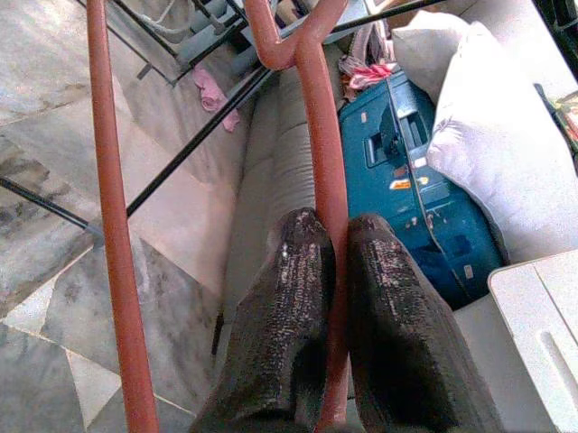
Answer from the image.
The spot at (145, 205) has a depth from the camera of 961 millimetres.
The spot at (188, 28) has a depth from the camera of 1299 millimetres.
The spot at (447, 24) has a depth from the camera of 849 millimetres.
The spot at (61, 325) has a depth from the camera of 703 millimetres.
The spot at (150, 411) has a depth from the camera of 112 millimetres.
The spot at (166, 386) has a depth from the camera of 813 millimetres.
